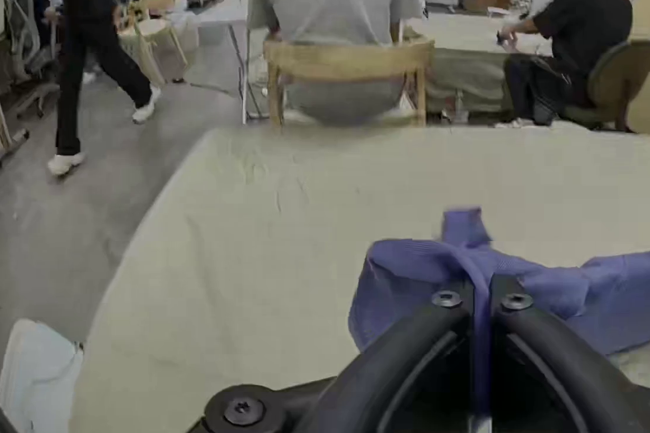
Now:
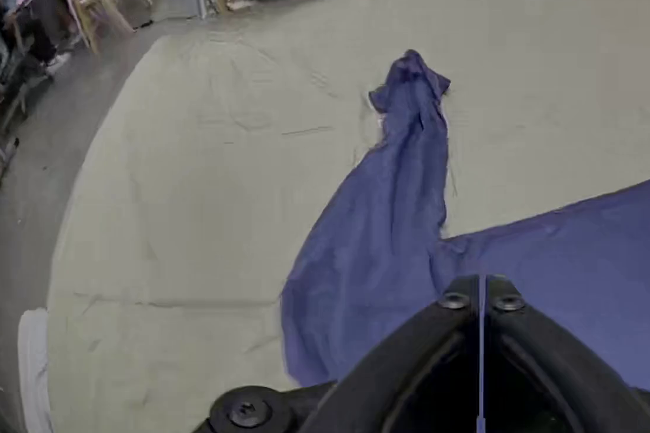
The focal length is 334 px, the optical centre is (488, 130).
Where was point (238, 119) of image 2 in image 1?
[310, 240]
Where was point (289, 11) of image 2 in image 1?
[346, 140]
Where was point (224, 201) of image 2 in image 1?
[302, 311]
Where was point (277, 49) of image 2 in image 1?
[340, 180]
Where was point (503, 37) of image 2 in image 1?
[531, 200]
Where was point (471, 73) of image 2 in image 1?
[506, 232]
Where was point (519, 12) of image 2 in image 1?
[543, 175]
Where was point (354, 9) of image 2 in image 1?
[405, 153]
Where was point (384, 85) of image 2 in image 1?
[438, 236]
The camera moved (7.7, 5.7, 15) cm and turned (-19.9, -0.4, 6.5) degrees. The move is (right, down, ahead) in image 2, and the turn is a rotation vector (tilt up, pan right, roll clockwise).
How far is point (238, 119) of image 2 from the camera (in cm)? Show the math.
Same point in image 1: (310, 240)
Lens distortion: too large to triangulate
Depth ≈ 41.5 cm
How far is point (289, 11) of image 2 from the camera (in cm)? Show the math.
Same point in image 1: (346, 140)
Lens distortion: too large to triangulate
Depth ≈ 64.9 cm
